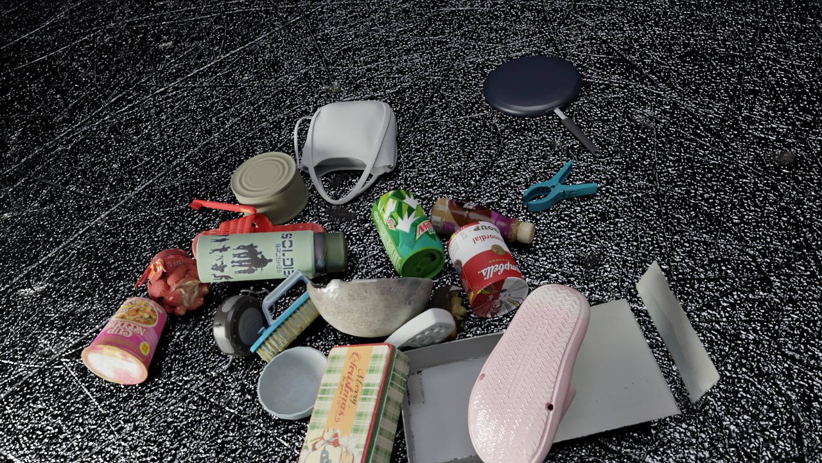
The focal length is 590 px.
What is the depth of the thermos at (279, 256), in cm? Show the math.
Opposite edges: (195, 260), (347, 253)
True size across the view ≈ 24.5 cm
Size in pixels = sqrt((347 - 195)^2 + (260 - 253)^2) = 152 px
Distance from the camera = focal length * true size / size in pixels = 590 * 24.5 / 152 = 95.1 cm
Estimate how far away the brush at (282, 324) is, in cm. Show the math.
Opposite edges: (250, 351), (308, 293)
True size across the view ≈ 12.4 cm
Size in pixels = sqrt((308 - 250)^2 + (351 - 293)^2) = 82 px
Distance from the camera = focal length * true size / size in pixels = 590 * 12.4 / 82 = 89.2 cm
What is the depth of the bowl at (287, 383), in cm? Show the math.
Opposite edges: (295, 346), (295, 420)
True size across the view ≈ 10.2 cm
Size in pixels = 420 - 346 = 74 px
Distance from the camera = focal length * true size / size in pixels = 590 * 10.2 / 74 = 81.3 cm
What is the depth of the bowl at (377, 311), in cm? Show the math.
Opposite edges: (306, 290), (432, 286)
True size across the view ≈ 17.9 cm
Size in pixels = sqrt((432 - 306)^2 + (290 - 286)^2) = 126 px
Distance from the camera = focal length * true size / size in pixels = 590 * 17.9 / 126 = 83.8 cm
